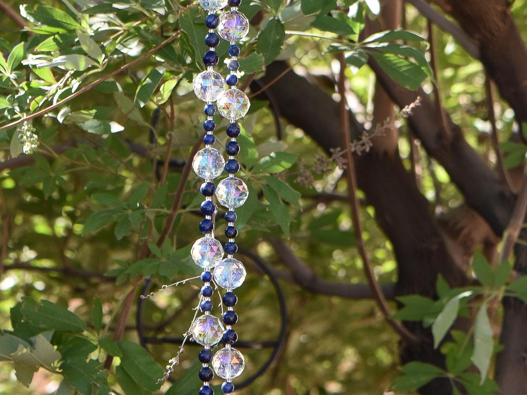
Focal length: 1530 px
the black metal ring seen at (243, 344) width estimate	8.3 centimetres.
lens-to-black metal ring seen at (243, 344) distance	86.6 centimetres.
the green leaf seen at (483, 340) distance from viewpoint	80.5 centimetres.
